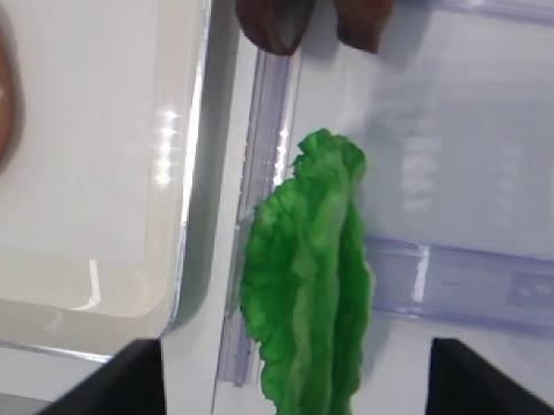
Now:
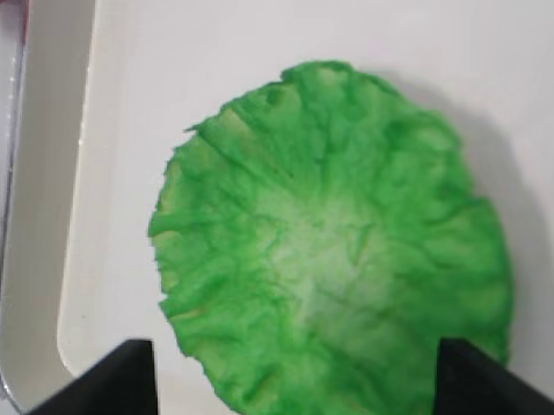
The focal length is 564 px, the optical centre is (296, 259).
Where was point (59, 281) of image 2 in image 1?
out of view
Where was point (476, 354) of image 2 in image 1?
on the gripper
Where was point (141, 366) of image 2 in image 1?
on the gripper
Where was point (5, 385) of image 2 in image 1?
out of view
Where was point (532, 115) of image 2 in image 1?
out of view
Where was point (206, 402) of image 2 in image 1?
out of view
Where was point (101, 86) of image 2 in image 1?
out of view
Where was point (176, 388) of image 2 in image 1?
out of view
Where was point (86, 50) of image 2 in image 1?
out of view
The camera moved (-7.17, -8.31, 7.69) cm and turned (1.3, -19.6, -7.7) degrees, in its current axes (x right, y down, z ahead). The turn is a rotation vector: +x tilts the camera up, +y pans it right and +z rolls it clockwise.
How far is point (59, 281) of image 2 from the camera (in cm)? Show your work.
Same point in image 1: out of view, so can't triangulate
Depth by eye ≈ 25.2 cm
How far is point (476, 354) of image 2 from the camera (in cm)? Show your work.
Same point in image 1: it moves with the camera, so can't triangulate
Depth by eye ≈ 10.9 cm
